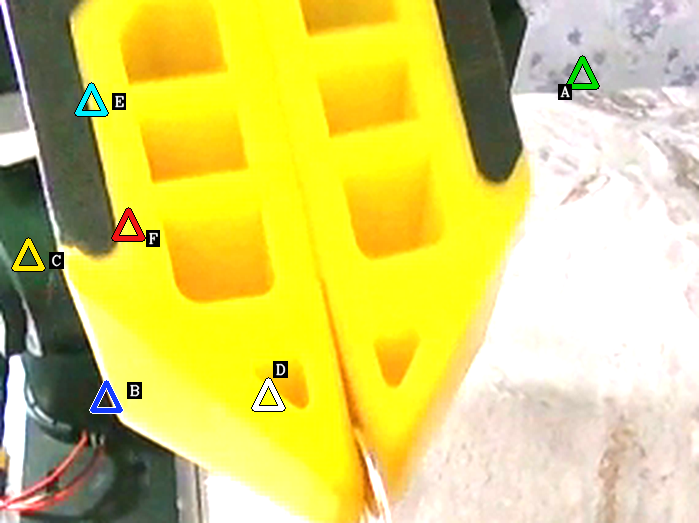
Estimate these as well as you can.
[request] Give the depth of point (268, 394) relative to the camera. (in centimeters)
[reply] Estimated at 9.6 cm.
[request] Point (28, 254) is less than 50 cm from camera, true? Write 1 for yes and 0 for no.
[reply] 1
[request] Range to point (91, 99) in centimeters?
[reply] Its depth is about 10.0 cm.
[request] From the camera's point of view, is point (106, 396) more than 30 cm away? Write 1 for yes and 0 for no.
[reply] 1
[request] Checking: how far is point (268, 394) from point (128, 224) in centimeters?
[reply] The distance is about 2.2 cm.
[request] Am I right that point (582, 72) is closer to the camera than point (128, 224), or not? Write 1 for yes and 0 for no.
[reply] 0
